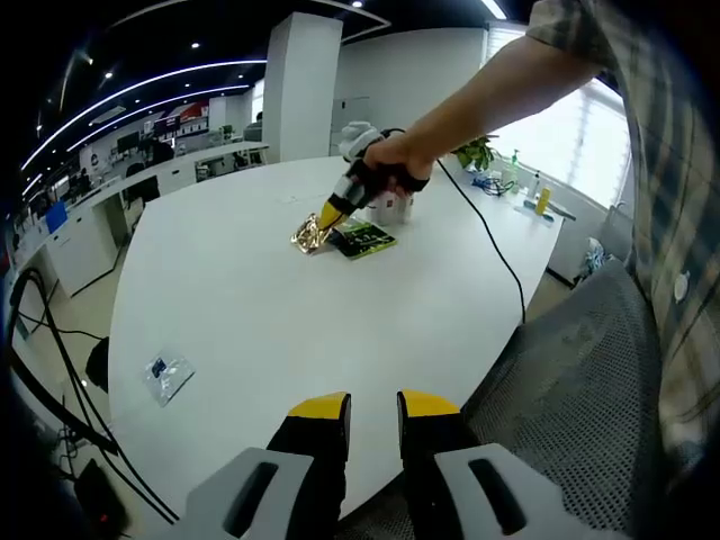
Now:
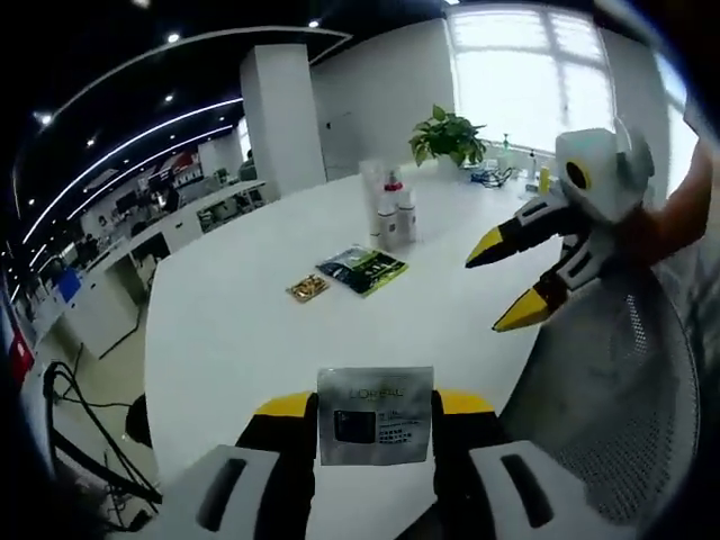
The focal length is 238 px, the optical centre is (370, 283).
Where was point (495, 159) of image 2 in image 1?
[500, 171]
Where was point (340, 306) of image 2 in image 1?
[327, 267]
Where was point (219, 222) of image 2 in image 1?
[214, 176]
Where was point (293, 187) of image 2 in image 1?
[294, 155]
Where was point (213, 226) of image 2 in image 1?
[207, 179]
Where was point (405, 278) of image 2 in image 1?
[393, 252]
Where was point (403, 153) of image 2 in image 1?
hidden
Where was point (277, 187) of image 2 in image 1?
[279, 153]
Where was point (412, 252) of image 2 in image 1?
[403, 231]
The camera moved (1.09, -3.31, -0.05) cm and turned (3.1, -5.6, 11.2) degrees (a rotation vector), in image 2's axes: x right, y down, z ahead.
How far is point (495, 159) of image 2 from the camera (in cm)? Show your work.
Match in image 1: (500, 171)
Lens distortion: too large to triangulate
Estimated depth ≈ 99.8 cm
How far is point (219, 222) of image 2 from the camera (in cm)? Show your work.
Match in image 1: (214, 176)
Lens distortion: too large to triangulate
Estimated depth ≈ 331.9 cm
